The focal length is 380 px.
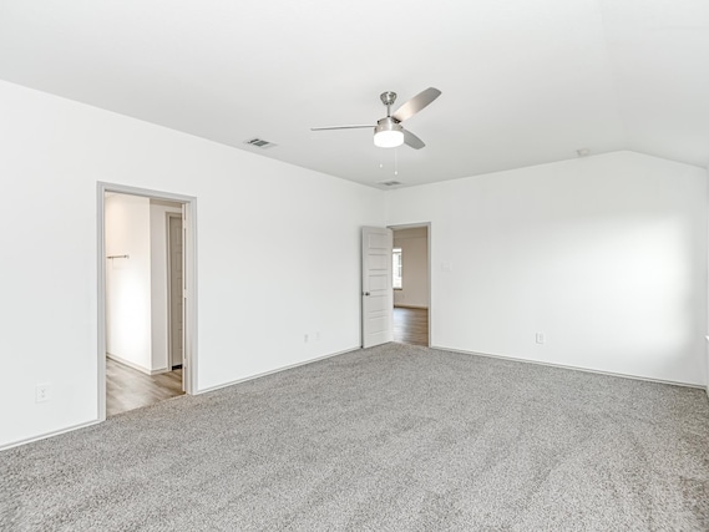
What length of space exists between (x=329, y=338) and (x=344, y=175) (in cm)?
240

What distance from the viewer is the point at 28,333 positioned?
2896 millimetres

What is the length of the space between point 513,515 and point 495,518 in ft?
0.38

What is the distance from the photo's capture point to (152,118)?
11.6ft

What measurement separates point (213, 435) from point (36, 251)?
6.46 feet

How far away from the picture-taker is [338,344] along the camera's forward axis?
577cm

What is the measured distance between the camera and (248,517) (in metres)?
2.02

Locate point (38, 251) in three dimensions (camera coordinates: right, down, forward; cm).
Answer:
(-244, -12, 294)

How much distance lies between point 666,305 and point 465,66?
363 cm

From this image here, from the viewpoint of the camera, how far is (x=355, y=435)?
118 inches

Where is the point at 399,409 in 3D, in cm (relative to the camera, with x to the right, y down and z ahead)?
(42, 133, 356)

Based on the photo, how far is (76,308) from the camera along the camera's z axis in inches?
124

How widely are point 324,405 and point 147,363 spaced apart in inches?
104

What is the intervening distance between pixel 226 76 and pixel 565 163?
13.9 ft

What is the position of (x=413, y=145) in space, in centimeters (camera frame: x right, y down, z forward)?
(48, -100, 317)

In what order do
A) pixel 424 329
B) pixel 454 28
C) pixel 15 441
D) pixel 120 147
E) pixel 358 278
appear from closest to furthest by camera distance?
pixel 454 28, pixel 15 441, pixel 120 147, pixel 358 278, pixel 424 329

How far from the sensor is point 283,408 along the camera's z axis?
359 centimetres

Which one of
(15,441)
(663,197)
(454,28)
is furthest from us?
(663,197)

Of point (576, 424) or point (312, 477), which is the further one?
point (576, 424)

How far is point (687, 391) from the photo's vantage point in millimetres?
3970

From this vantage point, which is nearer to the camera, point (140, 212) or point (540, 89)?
point (540, 89)

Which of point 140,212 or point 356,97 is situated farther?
point 140,212

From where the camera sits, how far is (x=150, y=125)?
143 inches
